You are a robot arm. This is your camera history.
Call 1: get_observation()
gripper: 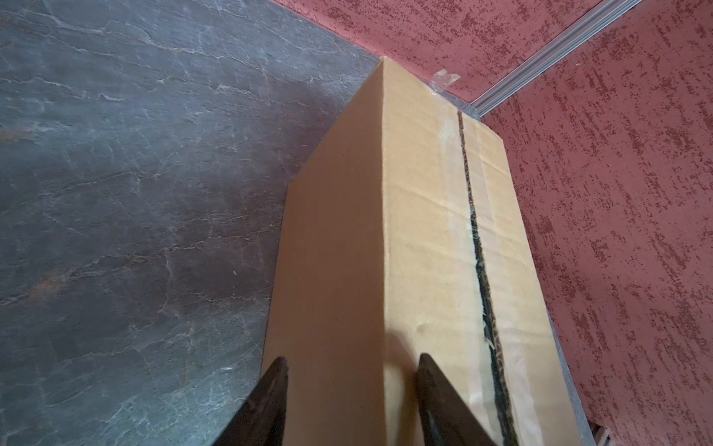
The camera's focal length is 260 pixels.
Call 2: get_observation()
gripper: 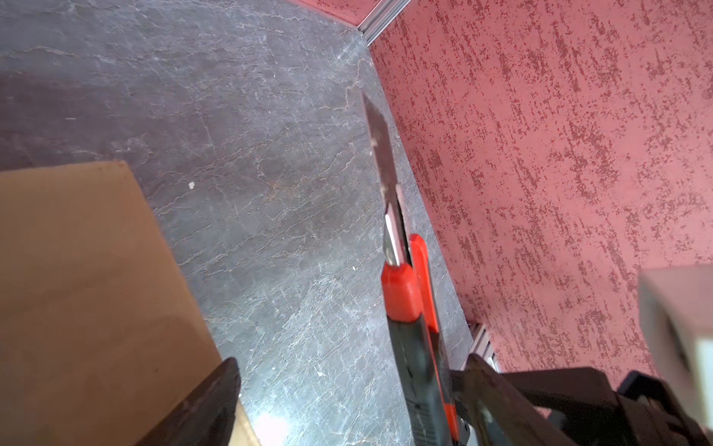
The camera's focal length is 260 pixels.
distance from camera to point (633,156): 0.41 m
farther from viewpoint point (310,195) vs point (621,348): point (621,348)
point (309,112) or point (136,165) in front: point (136,165)
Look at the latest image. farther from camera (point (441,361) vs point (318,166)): point (318,166)
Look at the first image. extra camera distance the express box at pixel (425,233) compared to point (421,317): 0.02 m
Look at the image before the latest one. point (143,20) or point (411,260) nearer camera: point (411,260)
